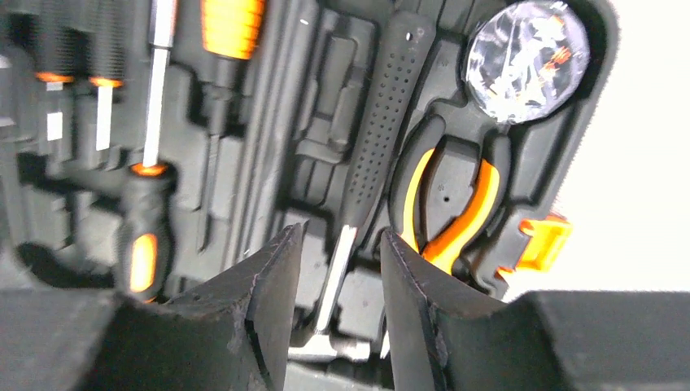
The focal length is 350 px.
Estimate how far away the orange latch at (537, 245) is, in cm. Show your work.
Actual size ≈ 3.9 cm
Opposite edges: (525, 271), (553, 213)
Size in the image = √((553 - 525)² + (271 - 213)²) = 64 px
Depth = focal length · actual size / size in the image = 350 · 3.9 / 64 = 21.3 cm
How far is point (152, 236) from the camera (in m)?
0.215
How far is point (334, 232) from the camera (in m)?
0.213
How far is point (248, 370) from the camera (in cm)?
6.9
